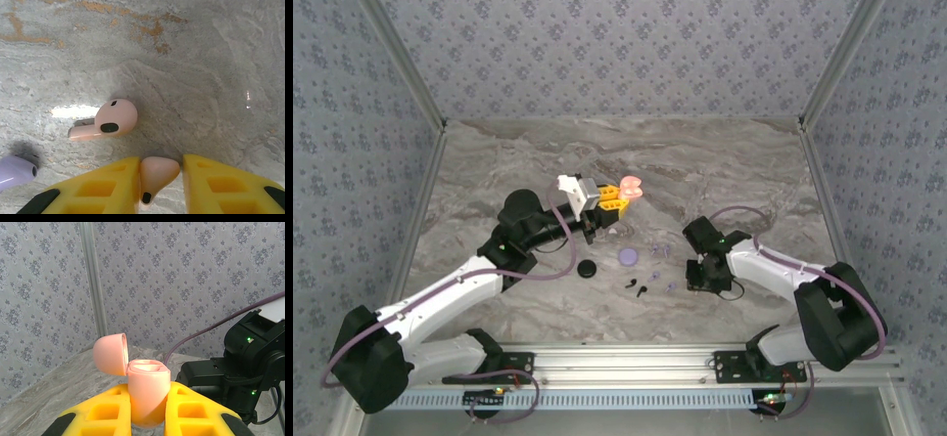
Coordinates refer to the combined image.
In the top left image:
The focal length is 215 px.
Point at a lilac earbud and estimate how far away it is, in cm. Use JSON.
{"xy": [11, 173], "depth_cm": 9.1}
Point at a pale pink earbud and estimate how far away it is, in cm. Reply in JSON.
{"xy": [158, 173], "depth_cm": 8.6}
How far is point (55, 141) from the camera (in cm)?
9.5
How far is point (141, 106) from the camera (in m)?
0.086
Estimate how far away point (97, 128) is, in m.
0.074
